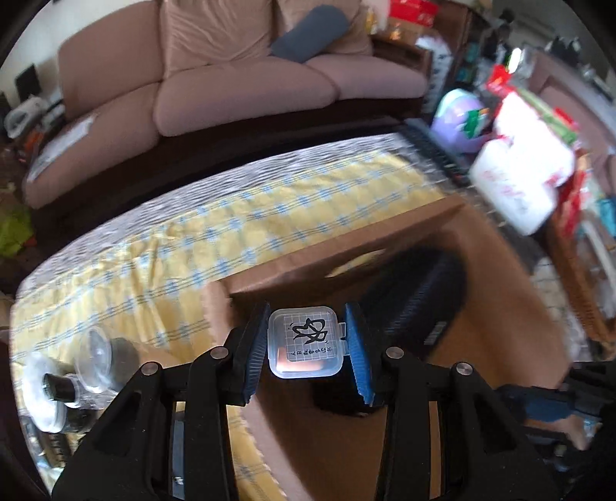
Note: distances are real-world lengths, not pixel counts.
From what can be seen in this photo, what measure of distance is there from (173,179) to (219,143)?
202 millimetres

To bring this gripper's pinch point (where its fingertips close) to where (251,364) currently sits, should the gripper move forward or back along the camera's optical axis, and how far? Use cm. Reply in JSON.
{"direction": "back", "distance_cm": 5.3}

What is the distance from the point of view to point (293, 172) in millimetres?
328

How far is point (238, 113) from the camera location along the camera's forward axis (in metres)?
0.65

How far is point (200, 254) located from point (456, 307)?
0.26 m

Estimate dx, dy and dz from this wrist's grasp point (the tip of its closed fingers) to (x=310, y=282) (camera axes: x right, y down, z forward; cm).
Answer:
(0.4, -1.1, 3.6)

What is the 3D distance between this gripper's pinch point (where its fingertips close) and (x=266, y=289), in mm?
28

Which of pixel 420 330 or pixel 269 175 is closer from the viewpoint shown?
pixel 420 330

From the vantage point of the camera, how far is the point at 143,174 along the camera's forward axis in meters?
0.63

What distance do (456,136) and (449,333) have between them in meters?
0.41

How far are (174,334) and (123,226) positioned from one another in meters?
0.18

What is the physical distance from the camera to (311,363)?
0.321 feet

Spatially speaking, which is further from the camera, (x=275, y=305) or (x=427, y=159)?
(x=427, y=159)

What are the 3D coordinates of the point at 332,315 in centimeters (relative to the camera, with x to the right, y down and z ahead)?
(1.2, 3.2, 11.0)

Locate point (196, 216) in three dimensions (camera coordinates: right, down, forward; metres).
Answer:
(-0.135, -0.040, 0.269)

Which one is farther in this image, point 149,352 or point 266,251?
point 266,251

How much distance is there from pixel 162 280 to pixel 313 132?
0.81 metres

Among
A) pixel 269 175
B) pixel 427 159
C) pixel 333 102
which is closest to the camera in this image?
pixel 269 175

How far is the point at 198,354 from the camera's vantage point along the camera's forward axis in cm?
18.1

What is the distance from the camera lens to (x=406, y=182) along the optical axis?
320mm

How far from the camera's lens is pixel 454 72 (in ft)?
4.22

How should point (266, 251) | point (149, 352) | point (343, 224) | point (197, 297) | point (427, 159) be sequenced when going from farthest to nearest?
point (427, 159) > point (343, 224) > point (266, 251) > point (197, 297) > point (149, 352)

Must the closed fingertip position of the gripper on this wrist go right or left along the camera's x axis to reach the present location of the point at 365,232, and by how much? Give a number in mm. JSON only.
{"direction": "right", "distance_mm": 41}

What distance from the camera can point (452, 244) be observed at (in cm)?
20.7

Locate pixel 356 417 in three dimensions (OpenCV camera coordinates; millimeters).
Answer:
(42, 139, 157)

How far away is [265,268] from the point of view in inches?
5.41

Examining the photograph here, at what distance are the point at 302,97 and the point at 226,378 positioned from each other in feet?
2.76
